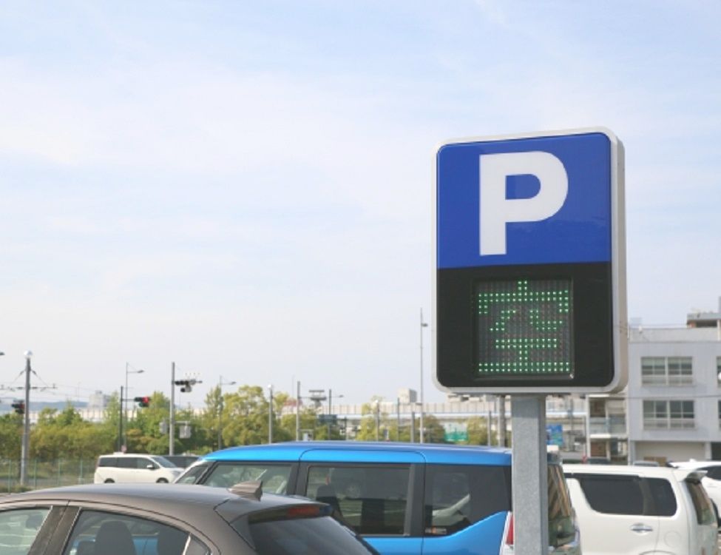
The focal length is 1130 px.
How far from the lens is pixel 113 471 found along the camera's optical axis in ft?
166

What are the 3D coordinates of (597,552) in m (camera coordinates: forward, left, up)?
(14.32, -2.99, -3.48)

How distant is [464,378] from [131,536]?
177 centimetres

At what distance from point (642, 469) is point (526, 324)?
32.1 ft

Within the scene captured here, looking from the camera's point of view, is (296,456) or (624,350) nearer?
(624,350)

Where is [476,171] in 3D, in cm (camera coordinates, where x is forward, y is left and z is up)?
(565, -58, 53)

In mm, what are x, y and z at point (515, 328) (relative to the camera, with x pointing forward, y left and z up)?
(5430, -741, -243)

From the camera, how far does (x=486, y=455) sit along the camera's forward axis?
9352 millimetres

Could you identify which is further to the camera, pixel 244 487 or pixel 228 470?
pixel 228 470

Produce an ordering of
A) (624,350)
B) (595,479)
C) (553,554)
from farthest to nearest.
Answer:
(595,479)
(553,554)
(624,350)

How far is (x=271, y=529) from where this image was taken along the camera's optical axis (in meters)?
5.28

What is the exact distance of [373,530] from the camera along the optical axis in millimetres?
9328

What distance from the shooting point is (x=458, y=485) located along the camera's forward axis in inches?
366

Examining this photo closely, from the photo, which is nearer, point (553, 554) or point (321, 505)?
point (321, 505)

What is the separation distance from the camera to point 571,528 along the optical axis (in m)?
9.47

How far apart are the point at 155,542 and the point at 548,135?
2719 mm

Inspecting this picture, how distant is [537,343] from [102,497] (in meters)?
2.25

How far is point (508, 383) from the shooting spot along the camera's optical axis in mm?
5363

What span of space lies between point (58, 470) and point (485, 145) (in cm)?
6354

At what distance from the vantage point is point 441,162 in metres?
5.76

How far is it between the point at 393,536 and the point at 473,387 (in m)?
4.15

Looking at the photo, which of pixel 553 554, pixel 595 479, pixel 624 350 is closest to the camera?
pixel 624 350

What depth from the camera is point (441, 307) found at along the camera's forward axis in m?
5.59
